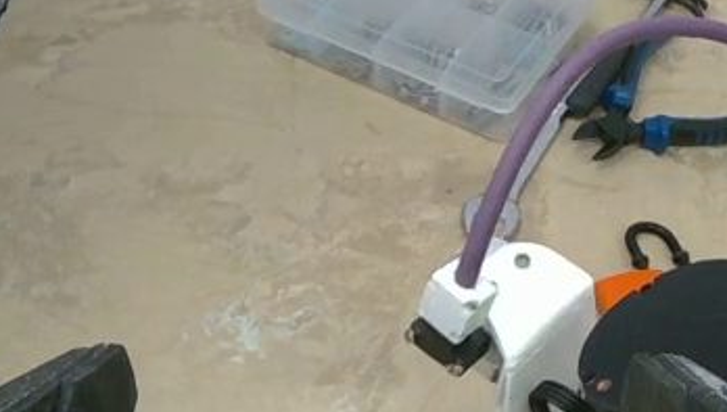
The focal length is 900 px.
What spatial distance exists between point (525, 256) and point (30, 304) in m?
0.327

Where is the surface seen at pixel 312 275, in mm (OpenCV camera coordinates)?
(-29, 40, 527)

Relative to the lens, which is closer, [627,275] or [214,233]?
[627,275]

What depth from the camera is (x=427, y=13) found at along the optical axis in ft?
2.005

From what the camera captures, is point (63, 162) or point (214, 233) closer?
point (214, 233)

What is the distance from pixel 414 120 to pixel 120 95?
0.203 metres

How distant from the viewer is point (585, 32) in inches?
25.30

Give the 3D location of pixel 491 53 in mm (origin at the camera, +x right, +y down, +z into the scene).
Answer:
(85, -100, 588)

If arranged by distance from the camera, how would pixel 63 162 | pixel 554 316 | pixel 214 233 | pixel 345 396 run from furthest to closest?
pixel 63 162 → pixel 214 233 → pixel 345 396 → pixel 554 316

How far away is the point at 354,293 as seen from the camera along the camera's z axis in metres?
0.517

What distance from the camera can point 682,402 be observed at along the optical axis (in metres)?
0.117

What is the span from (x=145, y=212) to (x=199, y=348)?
10.7 centimetres

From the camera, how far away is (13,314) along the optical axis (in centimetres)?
51.9

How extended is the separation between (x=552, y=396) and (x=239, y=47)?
17.06 inches

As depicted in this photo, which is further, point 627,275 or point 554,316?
point 627,275

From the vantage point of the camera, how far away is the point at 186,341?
1.648 ft

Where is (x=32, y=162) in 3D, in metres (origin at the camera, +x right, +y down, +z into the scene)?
(-0.212, -0.028, 0.593)

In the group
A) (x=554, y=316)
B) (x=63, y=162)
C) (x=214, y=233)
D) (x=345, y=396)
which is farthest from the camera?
(x=63, y=162)

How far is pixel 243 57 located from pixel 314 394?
10.68 inches

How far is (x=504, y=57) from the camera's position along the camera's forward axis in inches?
23.00

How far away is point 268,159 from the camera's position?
58.4cm

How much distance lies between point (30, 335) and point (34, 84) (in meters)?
0.206

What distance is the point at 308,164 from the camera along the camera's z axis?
0.581 meters
